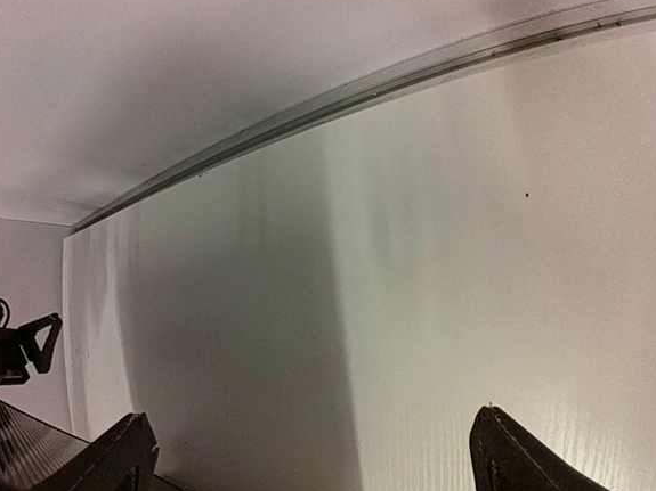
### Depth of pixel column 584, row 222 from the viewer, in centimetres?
I'd estimate 14.9 cm.

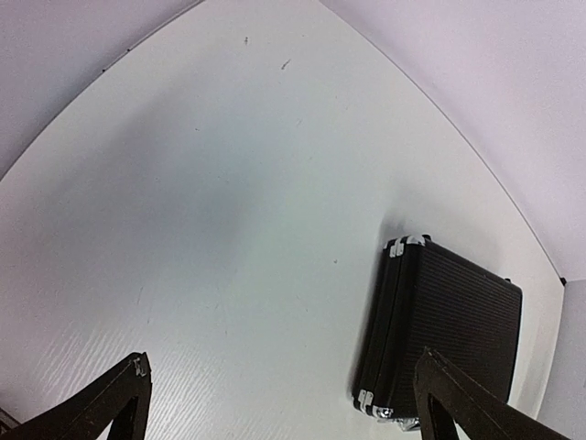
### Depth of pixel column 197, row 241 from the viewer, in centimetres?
I'd estimate 29.2 cm.

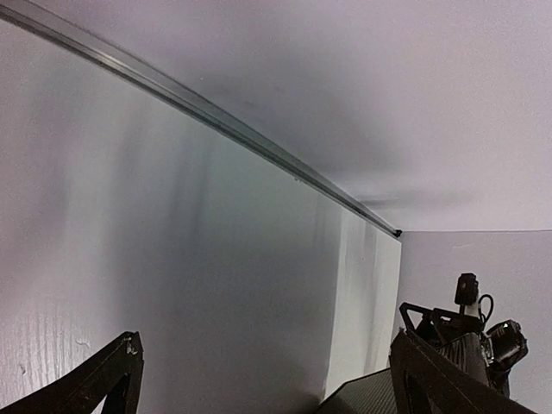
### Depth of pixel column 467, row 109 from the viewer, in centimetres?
I'd estimate 18.3 cm.

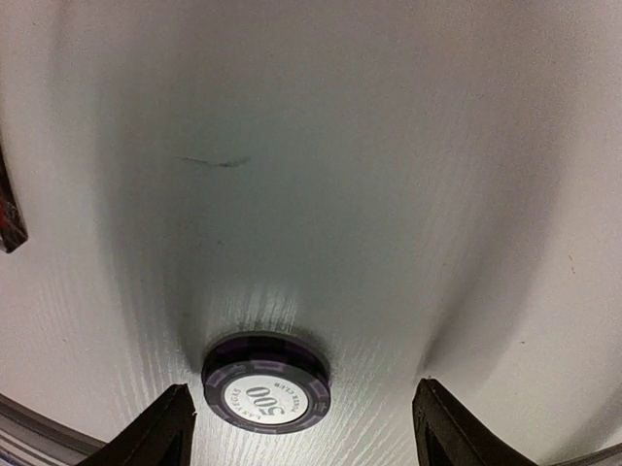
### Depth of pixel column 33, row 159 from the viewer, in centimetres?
I'd estimate 6.8 cm.

